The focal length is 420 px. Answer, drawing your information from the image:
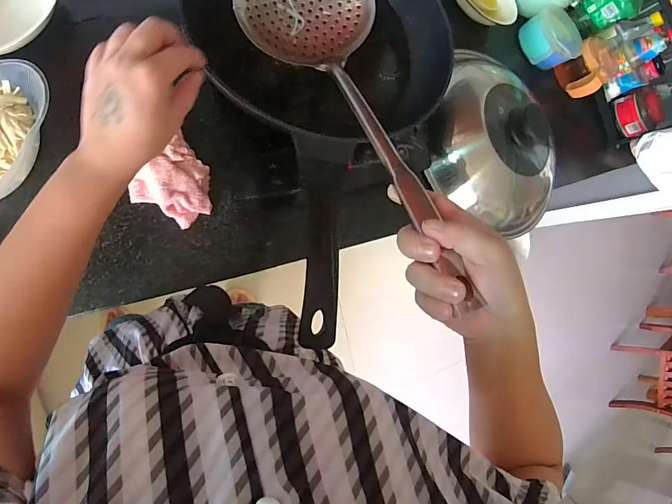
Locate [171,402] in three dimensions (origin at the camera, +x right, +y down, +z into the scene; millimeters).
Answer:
(-89, 86, 213)

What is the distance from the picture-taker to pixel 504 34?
784 millimetres

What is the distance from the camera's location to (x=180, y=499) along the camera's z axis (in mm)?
169

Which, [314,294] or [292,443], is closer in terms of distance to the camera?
[292,443]

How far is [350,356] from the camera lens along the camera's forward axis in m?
1.447

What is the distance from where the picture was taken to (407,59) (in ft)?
1.804

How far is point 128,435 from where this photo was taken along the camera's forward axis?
186mm

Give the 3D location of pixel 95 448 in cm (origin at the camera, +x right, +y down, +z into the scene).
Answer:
(-11.9, 10.5, 17.5)

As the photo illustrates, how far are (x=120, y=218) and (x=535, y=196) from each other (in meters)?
0.696

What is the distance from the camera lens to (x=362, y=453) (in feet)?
0.742

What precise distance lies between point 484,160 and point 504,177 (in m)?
0.058

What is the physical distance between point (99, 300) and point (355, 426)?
1.266 feet

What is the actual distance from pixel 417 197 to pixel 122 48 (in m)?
0.252

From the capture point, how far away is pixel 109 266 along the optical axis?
47.4 centimetres

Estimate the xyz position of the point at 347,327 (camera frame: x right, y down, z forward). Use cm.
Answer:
(4.2, 25.0, 140.1)

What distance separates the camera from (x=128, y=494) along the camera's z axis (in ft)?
0.528

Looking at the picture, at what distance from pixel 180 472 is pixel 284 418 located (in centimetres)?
7.2

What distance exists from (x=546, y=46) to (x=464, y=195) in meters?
0.383

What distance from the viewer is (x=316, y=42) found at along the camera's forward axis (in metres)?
0.421
